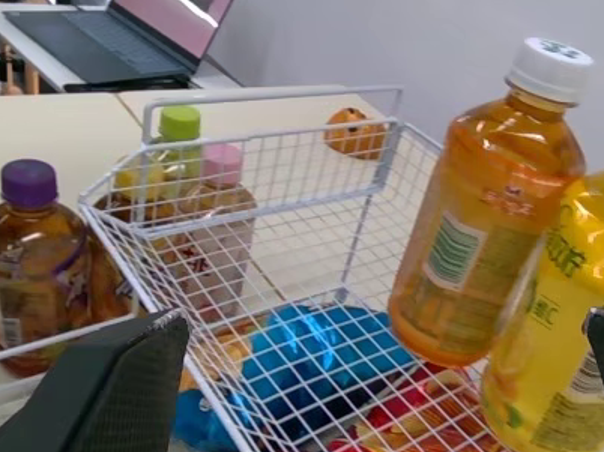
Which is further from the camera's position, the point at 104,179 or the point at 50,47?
the point at 50,47

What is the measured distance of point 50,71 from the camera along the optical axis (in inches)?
40.00

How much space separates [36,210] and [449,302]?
9.31 inches

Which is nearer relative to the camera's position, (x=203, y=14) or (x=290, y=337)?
(x=290, y=337)

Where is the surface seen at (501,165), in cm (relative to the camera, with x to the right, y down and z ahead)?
(7.9, -2.4, 23.0)

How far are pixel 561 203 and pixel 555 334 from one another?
0.163 ft

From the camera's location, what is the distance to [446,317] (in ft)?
0.89

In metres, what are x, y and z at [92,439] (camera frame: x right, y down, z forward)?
(-0.023, 0.024, 0.065)

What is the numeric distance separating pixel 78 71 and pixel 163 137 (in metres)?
0.69

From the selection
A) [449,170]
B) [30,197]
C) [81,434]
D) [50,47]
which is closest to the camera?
[81,434]

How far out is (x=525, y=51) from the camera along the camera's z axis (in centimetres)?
22.3

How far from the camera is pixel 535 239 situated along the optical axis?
24.2 cm

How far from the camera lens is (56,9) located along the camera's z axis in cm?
121.9

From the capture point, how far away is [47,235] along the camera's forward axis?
35.1cm

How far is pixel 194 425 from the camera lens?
12.00 inches

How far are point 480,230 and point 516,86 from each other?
5.9cm

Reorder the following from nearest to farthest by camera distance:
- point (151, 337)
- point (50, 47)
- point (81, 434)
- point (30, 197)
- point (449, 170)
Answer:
point (81, 434) < point (151, 337) < point (449, 170) < point (30, 197) < point (50, 47)

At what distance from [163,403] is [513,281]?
20.2 centimetres

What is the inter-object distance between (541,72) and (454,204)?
6.1cm

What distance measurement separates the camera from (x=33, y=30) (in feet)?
3.67

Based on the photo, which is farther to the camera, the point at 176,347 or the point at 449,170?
the point at 449,170

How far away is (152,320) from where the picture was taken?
9.1 centimetres

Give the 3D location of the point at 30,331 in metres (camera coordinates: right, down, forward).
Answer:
(-0.167, 0.066, 0.371)
